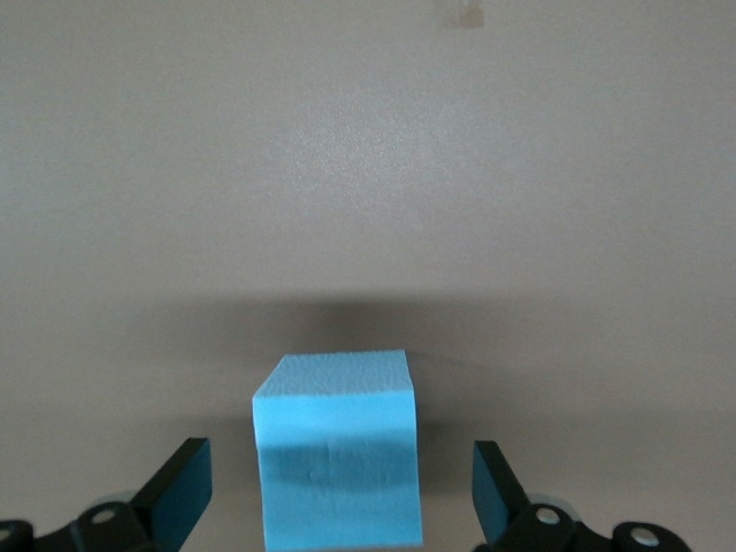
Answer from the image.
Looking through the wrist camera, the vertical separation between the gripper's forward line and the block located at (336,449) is 10 mm up.
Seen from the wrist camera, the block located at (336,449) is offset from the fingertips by 1 mm to the left.
